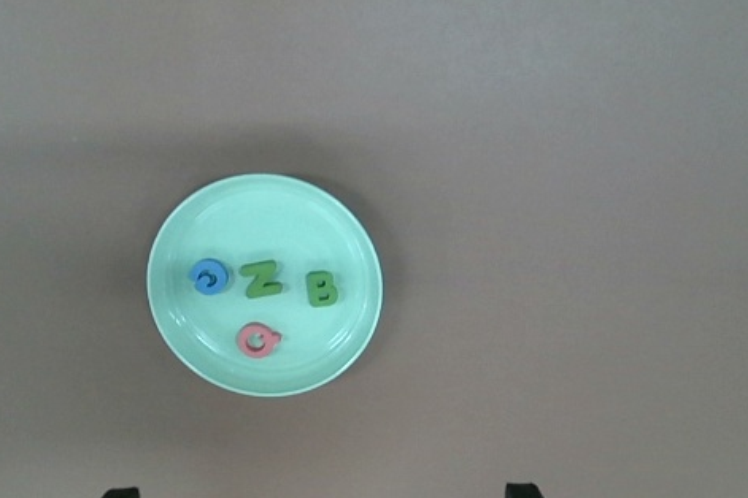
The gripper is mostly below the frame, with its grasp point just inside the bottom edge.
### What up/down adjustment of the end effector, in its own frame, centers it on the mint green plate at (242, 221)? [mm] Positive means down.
-61

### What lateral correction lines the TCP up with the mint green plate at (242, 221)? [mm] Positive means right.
-89

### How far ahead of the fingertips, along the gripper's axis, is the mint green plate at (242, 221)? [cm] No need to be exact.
37

